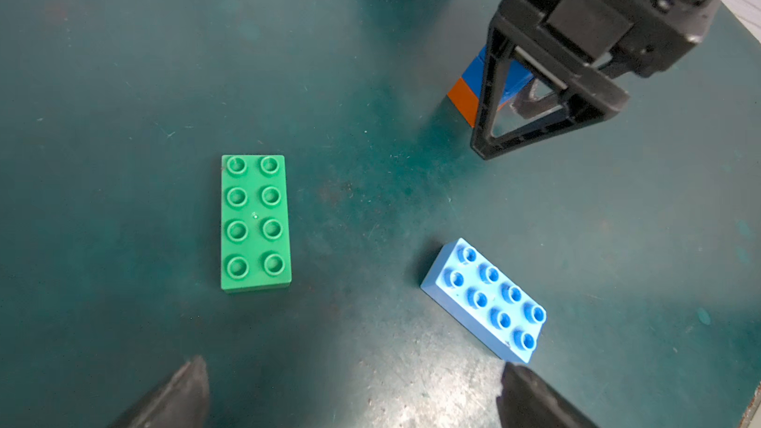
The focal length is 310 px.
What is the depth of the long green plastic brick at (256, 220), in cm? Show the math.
True size ~ 6.3 cm
Edge pixels: (256, 155), (256, 289)
Apparent size = 289 - 155 = 134 px
Distance from the camera = focal length * true size / apparent size = 310 * 6.3 / 134 = 14.6 cm
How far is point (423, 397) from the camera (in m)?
0.162
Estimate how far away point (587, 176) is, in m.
0.245
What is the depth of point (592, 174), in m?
0.247
